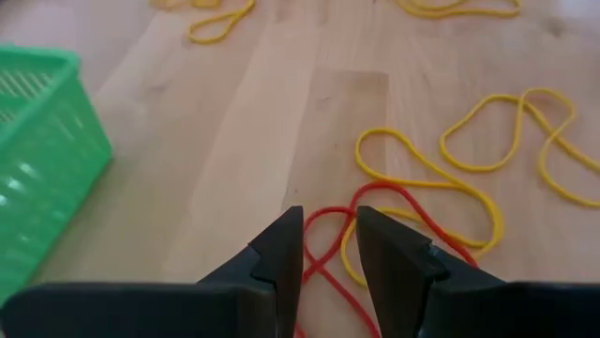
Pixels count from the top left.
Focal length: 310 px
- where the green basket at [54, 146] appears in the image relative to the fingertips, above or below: above
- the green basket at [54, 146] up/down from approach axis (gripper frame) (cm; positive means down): -2.2
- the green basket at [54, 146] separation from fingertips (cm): 11.8
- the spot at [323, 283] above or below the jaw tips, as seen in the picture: below
